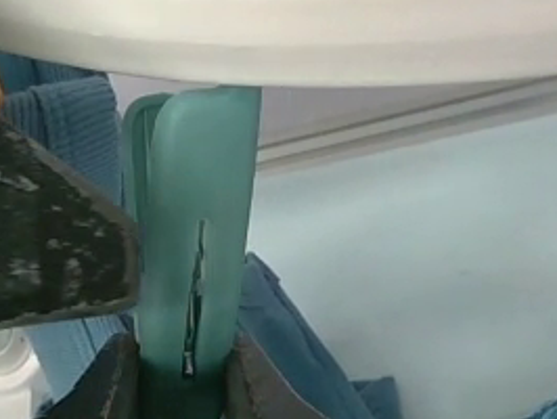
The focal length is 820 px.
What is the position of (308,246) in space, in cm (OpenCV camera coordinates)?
(2.1, 2.7, 54.6)

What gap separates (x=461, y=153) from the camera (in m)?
0.56

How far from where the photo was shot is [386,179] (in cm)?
56.4

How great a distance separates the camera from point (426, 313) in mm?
507

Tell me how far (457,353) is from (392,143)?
160mm

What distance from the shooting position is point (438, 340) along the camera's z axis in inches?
19.54

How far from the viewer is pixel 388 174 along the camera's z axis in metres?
0.57

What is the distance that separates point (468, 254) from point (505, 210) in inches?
1.55

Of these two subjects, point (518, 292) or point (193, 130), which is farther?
point (518, 292)

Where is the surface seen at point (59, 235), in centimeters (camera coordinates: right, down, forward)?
(-3.0, 0.4, 11.1)

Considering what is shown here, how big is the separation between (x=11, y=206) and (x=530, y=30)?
0.229ft

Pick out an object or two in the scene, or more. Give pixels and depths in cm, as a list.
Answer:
- teal clip (191,229): 12.1 cm

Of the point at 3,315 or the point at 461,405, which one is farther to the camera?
the point at 461,405

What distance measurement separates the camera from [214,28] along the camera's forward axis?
0.10 m

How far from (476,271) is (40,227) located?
0.44m

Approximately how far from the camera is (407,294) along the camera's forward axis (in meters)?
0.52

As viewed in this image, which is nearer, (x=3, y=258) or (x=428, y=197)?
(x=3, y=258)

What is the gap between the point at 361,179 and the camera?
0.57 m
